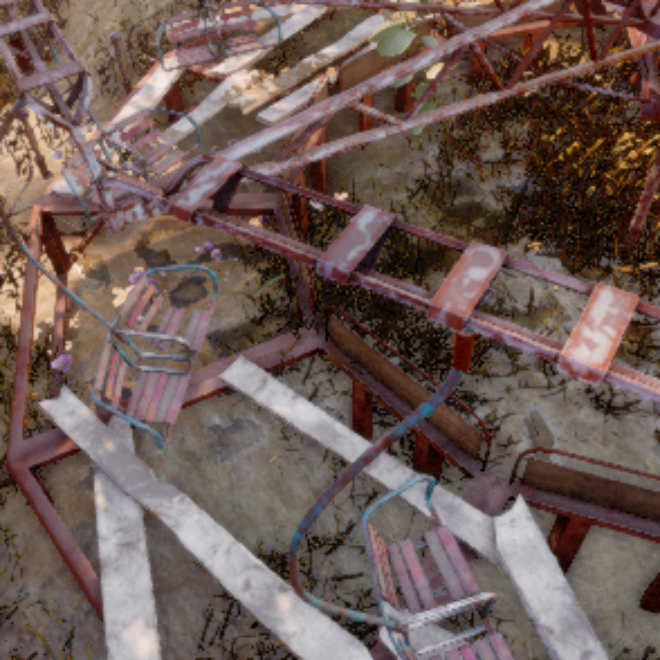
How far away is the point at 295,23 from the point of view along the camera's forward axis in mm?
9307

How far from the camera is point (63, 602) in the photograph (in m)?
5.46

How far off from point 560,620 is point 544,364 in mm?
2788

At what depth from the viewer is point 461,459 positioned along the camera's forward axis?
5.31 metres

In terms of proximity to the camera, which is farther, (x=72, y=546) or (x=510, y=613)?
(x=510, y=613)

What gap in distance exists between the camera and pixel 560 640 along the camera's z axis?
441 cm

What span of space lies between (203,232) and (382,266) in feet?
8.43

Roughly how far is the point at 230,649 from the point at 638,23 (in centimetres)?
547

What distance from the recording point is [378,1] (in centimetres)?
475

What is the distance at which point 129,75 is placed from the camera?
1099 centimetres

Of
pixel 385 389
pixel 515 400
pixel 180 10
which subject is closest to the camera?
pixel 385 389

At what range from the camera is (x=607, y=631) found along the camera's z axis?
229 inches

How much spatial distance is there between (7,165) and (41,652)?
652 centimetres

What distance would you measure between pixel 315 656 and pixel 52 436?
8.40ft

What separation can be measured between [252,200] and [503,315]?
8.88 feet

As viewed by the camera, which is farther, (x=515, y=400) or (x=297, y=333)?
(x=515, y=400)

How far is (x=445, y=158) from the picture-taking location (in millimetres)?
8502

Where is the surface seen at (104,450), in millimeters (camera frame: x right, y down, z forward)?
(-1660, 858, 5081)

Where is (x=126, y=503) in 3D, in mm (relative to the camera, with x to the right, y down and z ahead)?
(-1470, 1222, 5024)

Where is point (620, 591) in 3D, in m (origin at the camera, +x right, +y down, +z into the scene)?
(2.15, 1.97, 5.99)

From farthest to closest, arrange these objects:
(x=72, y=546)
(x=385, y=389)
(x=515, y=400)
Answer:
(x=515, y=400), (x=385, y=389), (x=72, y=546)

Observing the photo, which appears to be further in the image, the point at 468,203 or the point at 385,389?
the point at 468,203

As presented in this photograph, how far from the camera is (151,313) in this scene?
17.2 ft
